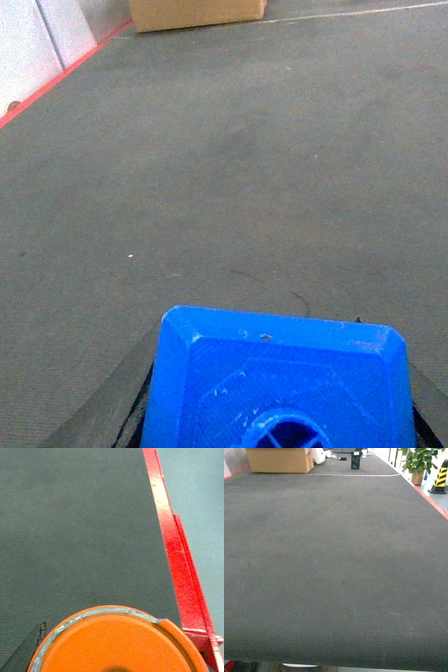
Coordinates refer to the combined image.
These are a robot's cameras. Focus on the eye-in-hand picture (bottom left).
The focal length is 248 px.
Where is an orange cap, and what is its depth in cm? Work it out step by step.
Location: (120, 662)
Endpoints: (33, 654), (200, 654)
Size in pixels = 200 - 33 = 167 px
Actual size ≈ 4.5 cm
Depth = focal length * actual size / size in pixels = 248 * 4.5 / 167 = 6.7 cm
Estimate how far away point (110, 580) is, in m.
0.308
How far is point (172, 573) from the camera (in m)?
0.322
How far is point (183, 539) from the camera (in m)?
0.361
